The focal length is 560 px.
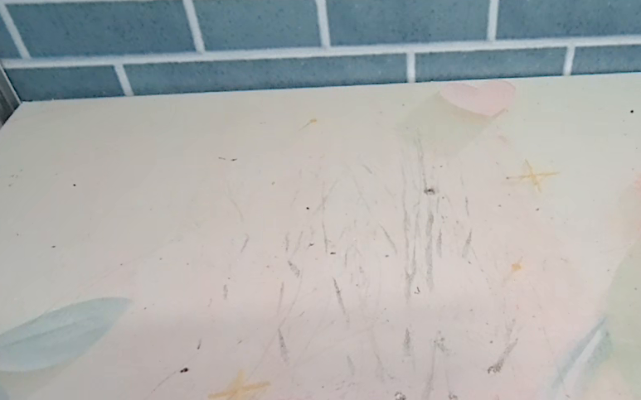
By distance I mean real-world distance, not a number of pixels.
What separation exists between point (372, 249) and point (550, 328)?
9.7 cm

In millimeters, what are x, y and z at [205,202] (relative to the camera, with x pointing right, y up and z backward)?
(-61, -5, -334)

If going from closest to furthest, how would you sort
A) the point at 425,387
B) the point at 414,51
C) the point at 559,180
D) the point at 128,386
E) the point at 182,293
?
the point at 425,387
the point at 128,386
the point at 182,293
the point at 559,180
the point at 414,51

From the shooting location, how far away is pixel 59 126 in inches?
16.65

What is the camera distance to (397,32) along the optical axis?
438mm

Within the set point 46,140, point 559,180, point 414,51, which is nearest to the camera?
point 559,180

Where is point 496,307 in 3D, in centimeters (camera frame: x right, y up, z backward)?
(8.0, -4.6, -24.1)

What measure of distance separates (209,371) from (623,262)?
0.648ft

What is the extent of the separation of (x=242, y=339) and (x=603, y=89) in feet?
0.974

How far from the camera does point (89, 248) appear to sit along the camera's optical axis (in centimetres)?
31.6

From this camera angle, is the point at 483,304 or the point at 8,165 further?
the point at 8,165

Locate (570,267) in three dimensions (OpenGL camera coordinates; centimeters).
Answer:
(12.2, -3.0, -25.4)

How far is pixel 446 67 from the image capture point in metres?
0.446

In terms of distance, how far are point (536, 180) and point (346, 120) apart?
134 millimetres

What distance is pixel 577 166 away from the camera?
0.317 metres

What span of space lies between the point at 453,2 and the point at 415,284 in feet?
0.786

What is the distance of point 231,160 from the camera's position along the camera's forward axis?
0.364 metres

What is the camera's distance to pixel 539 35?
1.401 ft

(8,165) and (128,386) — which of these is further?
(8,165)

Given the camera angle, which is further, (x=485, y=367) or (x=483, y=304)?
(x=483, y=304)

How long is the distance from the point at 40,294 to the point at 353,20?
26.8 cm

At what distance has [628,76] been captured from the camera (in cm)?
39.1

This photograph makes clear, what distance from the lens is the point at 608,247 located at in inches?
10.26
